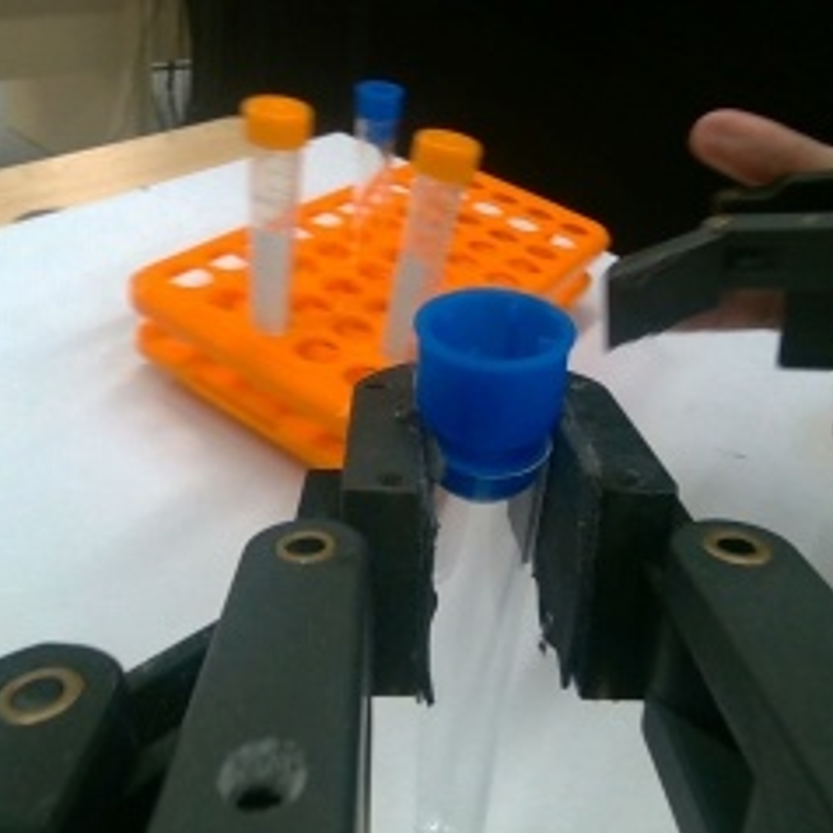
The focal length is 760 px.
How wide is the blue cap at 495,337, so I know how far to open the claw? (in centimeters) approx. 1.7 centimeters
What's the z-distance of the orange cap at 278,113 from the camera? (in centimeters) approx. 23.9 centimeters
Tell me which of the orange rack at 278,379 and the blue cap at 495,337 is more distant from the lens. the orange rack
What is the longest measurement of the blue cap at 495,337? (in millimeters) approx. 26 millimeters
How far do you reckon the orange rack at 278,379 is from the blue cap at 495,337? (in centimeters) approx. 18.5 centimeters
